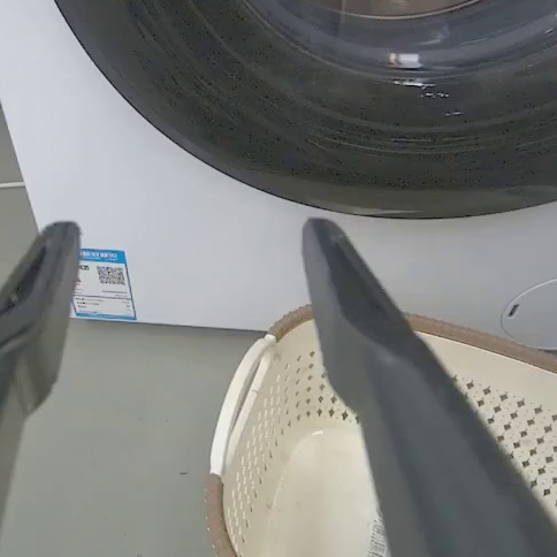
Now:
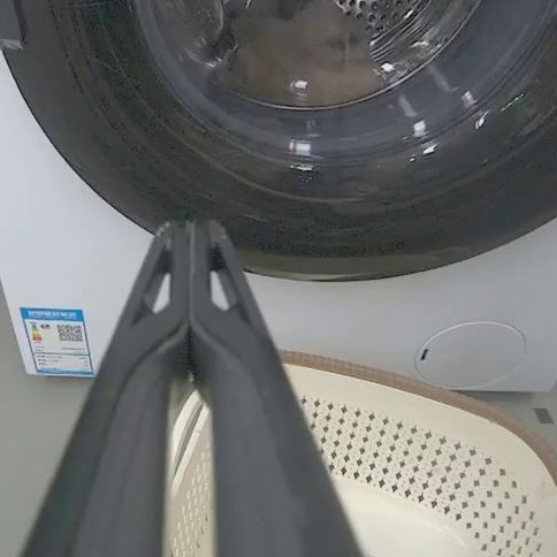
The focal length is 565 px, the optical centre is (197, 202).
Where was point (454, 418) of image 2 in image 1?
[556, 387]
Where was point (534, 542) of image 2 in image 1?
out of view
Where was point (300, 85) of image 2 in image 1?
out of view
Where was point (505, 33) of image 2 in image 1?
out of view
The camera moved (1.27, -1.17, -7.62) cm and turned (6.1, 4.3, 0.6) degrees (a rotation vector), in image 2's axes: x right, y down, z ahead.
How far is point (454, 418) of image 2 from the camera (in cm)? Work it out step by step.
Same point in image 1: (556, 387)
Lens distortion: too large to triangulate
Estimated depth ≈ 49.8 cm
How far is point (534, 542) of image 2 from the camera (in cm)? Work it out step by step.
Same point in image 1: out of view, so can't triangulate
Estimated depth ≈ 43.8 cm
